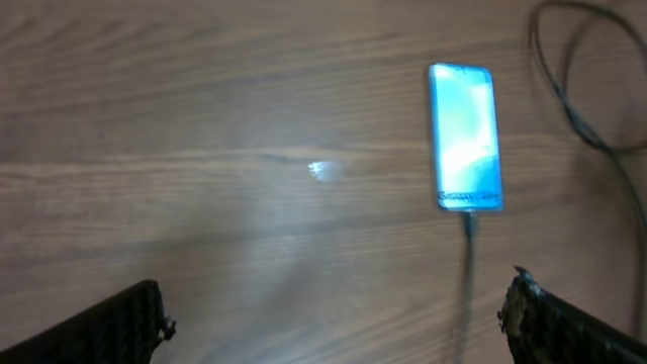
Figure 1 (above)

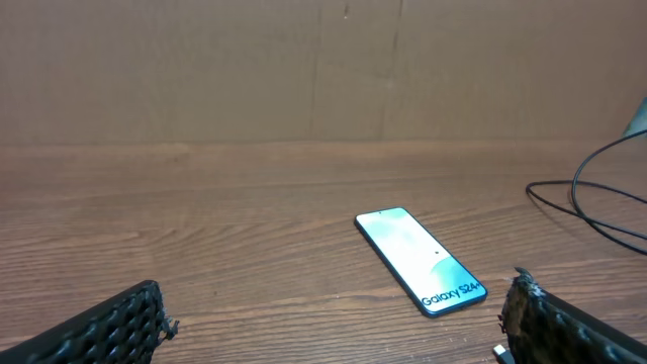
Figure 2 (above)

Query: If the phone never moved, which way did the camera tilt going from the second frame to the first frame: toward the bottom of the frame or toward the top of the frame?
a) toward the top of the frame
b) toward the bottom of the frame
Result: b) toward the bottom of the frame
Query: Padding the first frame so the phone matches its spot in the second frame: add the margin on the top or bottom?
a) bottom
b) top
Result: b) top
